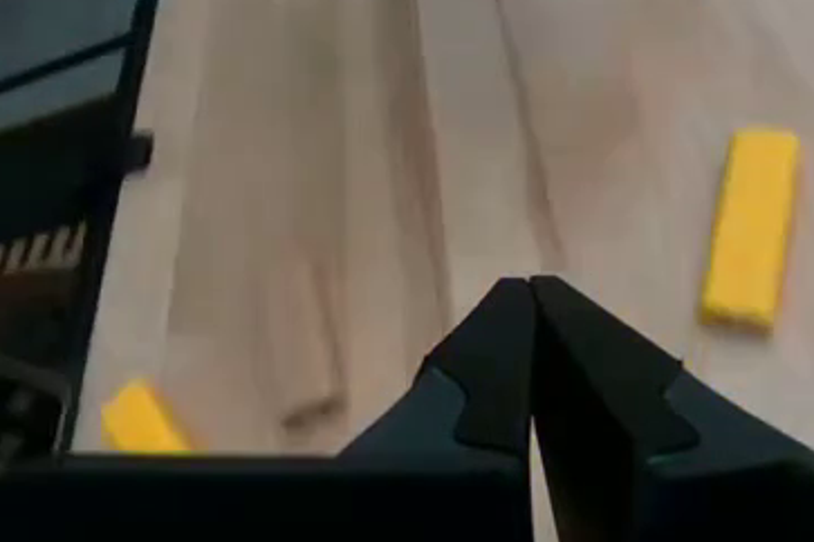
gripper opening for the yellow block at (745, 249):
2.3 cm.
